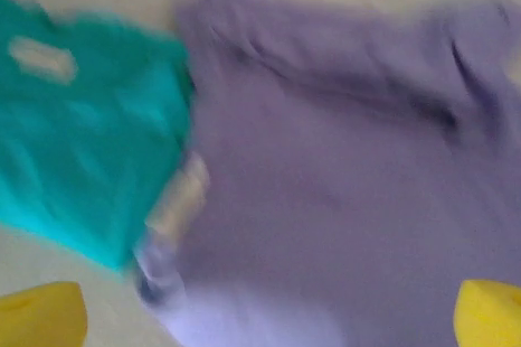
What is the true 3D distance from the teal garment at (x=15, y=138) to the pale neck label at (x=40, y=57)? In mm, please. 64 mm
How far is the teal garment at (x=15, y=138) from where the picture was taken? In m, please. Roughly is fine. 0.26 m
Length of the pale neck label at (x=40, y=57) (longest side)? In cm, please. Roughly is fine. 5 cm
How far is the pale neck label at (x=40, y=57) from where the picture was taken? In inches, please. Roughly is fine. 12 in
